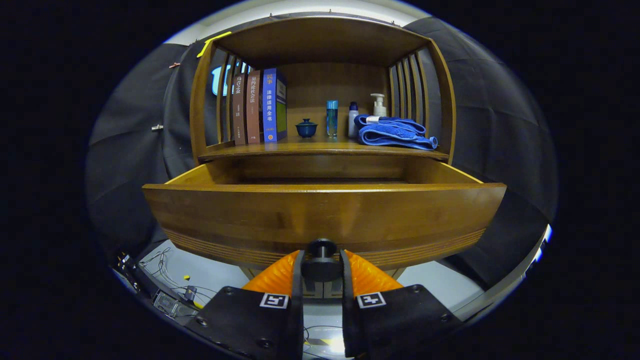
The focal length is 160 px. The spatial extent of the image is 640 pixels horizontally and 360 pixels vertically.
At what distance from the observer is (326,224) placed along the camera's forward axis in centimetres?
14.5

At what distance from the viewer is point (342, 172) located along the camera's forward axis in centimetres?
41.5

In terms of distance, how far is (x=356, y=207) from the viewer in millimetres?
138

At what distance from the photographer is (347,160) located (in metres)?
0.403

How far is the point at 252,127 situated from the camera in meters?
0.408

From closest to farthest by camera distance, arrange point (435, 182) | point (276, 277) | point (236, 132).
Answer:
point (276, 277) < point (435, 182) < point (236, 132)

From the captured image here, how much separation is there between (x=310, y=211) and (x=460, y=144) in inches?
37.01

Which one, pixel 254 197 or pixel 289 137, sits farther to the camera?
pixel 289 137

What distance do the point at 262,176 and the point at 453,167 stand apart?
1.478 ft

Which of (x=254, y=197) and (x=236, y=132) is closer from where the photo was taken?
(x=254, y=197)

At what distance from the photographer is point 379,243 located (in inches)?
6.08

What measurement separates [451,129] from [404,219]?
263 mm

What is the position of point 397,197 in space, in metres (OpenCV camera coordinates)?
(0.066, 0.011, 0.135)

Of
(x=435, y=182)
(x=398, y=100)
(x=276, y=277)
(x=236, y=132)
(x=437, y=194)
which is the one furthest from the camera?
(x=398, y=100)

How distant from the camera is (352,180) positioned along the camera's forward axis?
416 mm

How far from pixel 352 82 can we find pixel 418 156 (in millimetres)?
448

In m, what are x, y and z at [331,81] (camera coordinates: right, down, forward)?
(0.028, -0.448, 0.490)

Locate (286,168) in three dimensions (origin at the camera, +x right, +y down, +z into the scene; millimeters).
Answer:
(-96, -53, 410)

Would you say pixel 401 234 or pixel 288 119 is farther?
pixel 288 119

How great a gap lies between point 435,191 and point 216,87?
1.186 m

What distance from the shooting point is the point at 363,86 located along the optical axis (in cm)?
49.7

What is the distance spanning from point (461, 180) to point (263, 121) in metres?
0.496

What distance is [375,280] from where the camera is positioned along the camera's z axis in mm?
88
